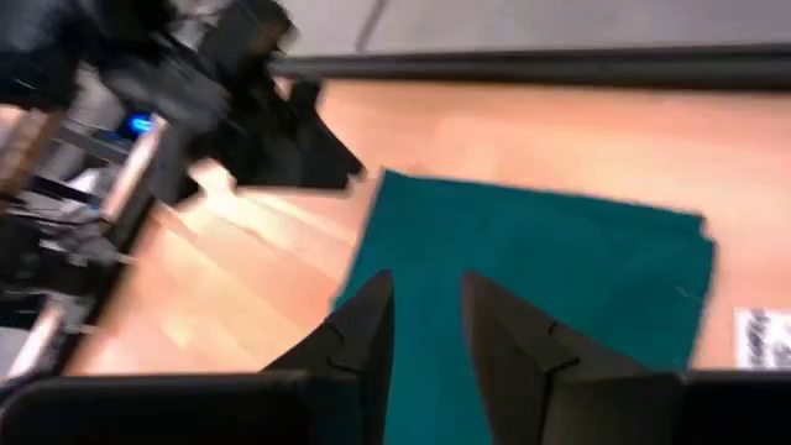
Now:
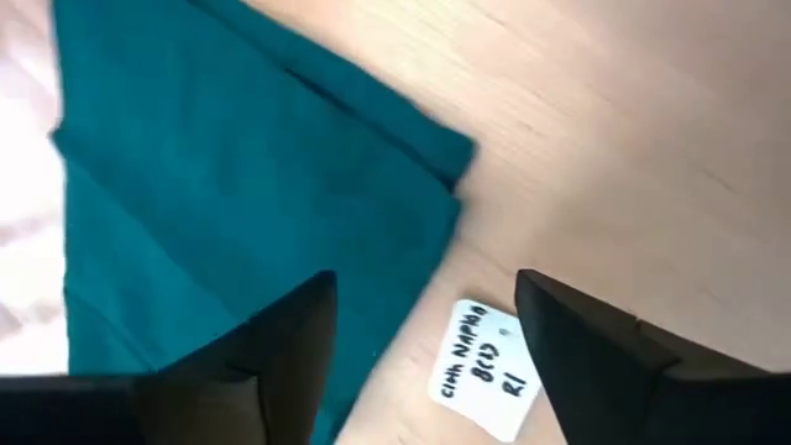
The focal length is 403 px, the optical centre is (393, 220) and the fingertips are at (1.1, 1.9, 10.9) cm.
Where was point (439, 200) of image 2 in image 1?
[694, 244]
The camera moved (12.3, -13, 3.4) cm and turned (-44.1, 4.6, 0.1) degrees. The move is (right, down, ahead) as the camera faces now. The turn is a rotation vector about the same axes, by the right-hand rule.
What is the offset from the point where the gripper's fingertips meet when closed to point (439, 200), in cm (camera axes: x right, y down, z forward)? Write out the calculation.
Match in image 1: (694, 244)
Lens distortion: small
Corrected for the turn = (694, 244) rotated by (44.1, -4.6, -0.1) degrees = (726, -116)
Parallax in y = -116 − 200 = -316 px
Pixels from centre = -116 − 220 = -336 px
Depth = (focal length × move down − pixels from centre × move ahead) / parallax = (403 × (-13) − (-336) × 3.4) / (-316) = (-5239 − (-1142.4)) / (-316) = -4096.6 / (-316) = 13.0 cm
Right of the camera = (x − centre x) × depth / focal length = (439 − 393) × 13.0 / 403 = 1.5 cm
Down from the camera = (y − centre y) × depth / focal length = (200 − 220) × 13.0 / 403 = -0.6 cm
Offset = (right, down, depth) − fingertips = (1.5, -0.6, 13.0) − (1.1, 1.9, 10.9) = (0.4, -2.5, 2.1) cm
Would closing now pinch that exact spot? no
